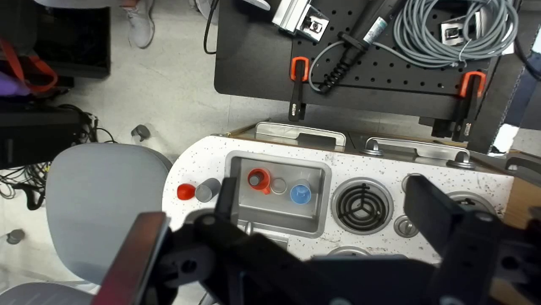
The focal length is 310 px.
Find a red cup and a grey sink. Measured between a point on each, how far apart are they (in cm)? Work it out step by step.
Red cup: at (266, 179), depth ≈ 74.7 cm
Grey sink: at (274, 214), depth ≈ 79.7 cm
Offset in the image plane ≈ 9.6 cm
Depth offset = 79.7 - 74.7 = 5.0 cm
Distance = sqrt(offset in the image plane^2 + depth offset^2) = sqrt(9.6^2 + 5.0^2) = 10.8 cm
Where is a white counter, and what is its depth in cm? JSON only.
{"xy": [355, 166], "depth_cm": 68.0}
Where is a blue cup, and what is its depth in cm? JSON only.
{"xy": [300, 194], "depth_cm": 71.0}
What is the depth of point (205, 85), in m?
1.345
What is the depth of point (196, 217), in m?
0.116
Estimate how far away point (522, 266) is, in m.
0.112
